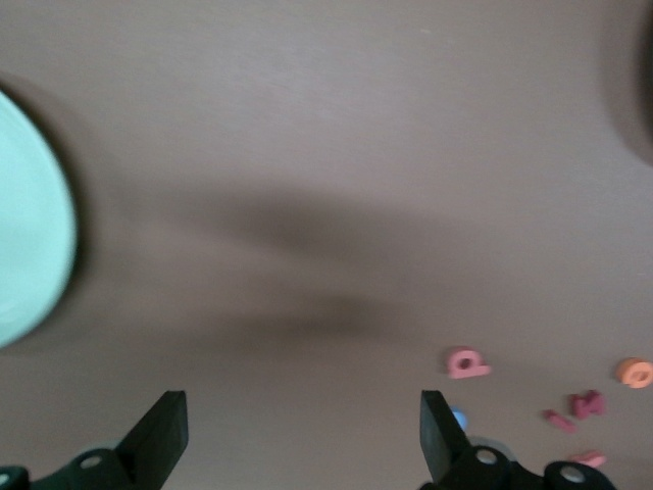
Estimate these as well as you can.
<question>How far is the green plate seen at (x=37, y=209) from the end effector fingertips? In inches, please. Format: JSON</question>
<answer>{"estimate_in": 8.9}</answer>
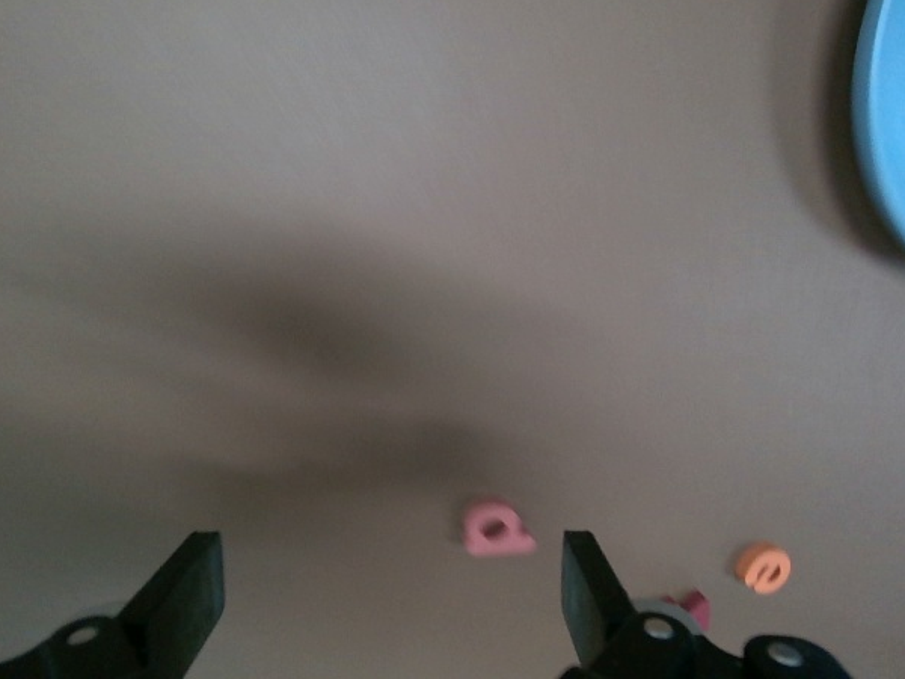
<question>How far is the blue plate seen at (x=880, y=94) from the end effector fingertips? In inches, please. Format: JSON</question>
<answer>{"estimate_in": 10.2}</answer>
